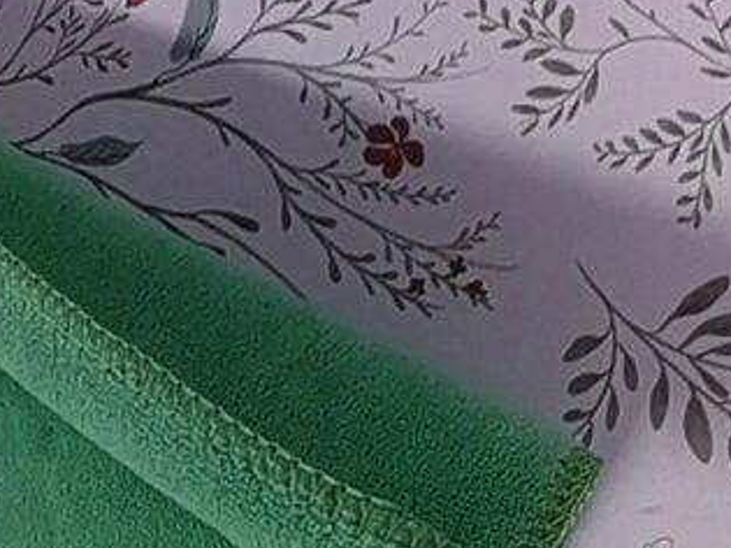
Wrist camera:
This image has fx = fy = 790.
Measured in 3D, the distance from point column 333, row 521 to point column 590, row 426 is 7 centimeters.
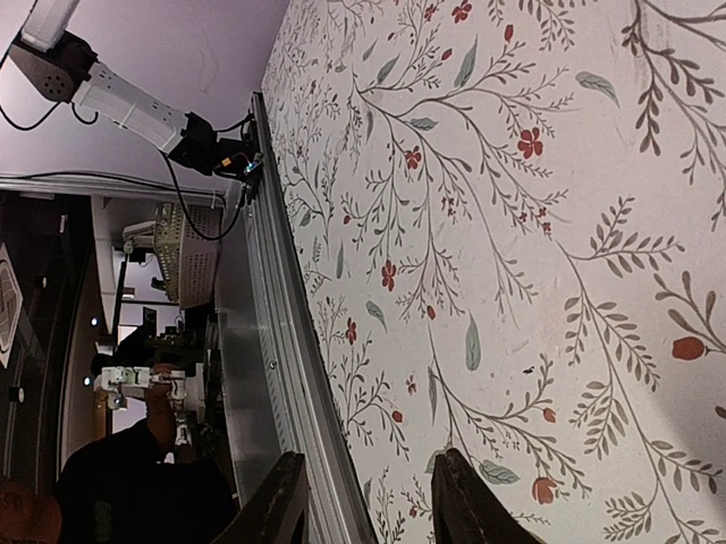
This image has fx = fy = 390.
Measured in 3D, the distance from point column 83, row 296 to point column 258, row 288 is 469 centimeters.
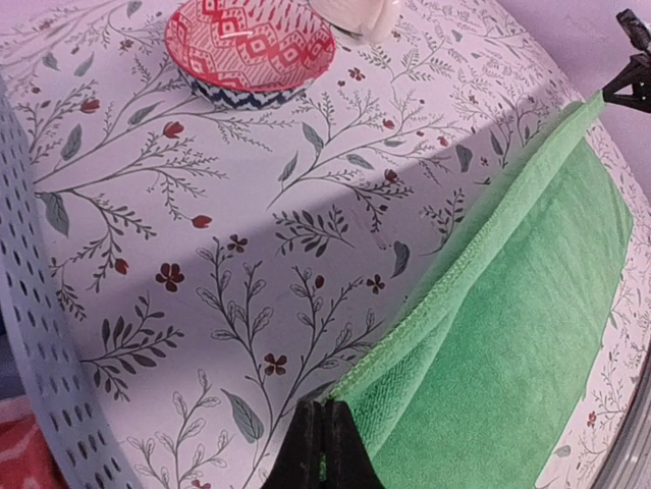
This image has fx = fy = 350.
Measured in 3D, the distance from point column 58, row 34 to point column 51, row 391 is 31 centimeters.
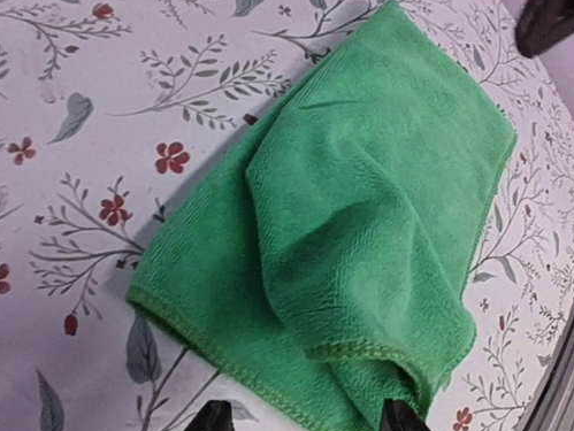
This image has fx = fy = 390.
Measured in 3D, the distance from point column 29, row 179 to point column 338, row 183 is 14 centimeters.
